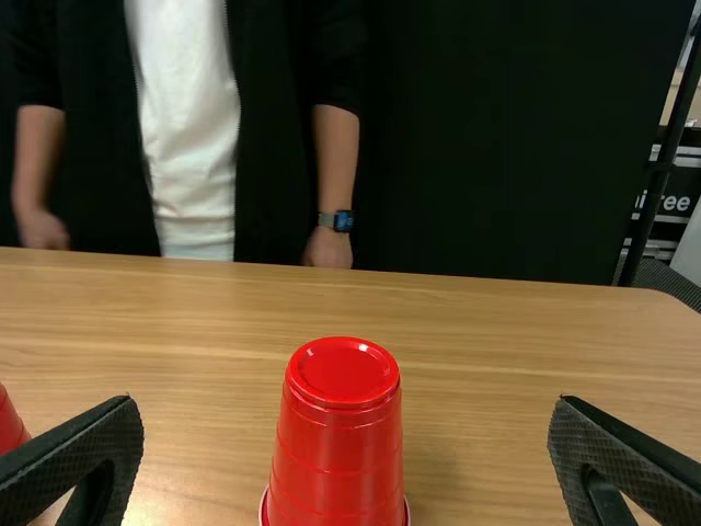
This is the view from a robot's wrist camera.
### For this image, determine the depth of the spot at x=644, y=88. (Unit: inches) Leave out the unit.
28

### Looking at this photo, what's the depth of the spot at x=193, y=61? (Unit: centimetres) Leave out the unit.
57

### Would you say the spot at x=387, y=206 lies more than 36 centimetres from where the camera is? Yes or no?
yes

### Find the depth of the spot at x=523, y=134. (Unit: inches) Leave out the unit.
29

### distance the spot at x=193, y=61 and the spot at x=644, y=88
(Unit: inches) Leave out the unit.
29

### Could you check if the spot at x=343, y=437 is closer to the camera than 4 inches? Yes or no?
no

